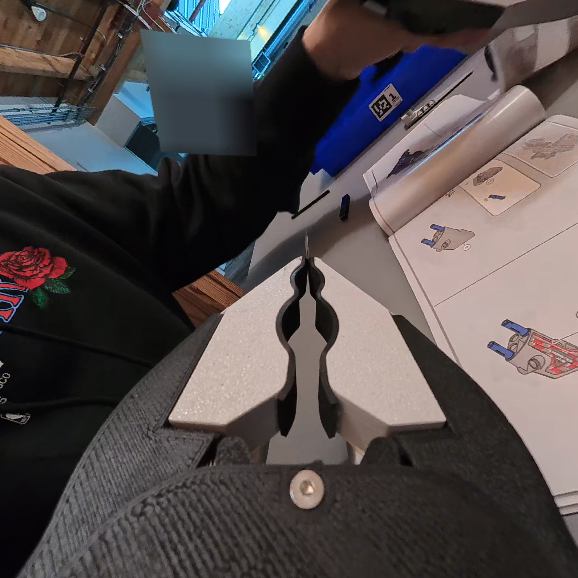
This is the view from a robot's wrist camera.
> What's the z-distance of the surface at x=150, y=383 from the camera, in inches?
About 2.9 inches
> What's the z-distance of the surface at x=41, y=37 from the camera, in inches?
About 140.9 inches
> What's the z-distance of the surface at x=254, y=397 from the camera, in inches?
About 2.7 inches
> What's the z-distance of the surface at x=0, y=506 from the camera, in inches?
About 8.3 inches
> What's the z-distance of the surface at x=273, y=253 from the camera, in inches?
About 19.3 inches
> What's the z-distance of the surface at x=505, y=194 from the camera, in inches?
About 6.8 inches
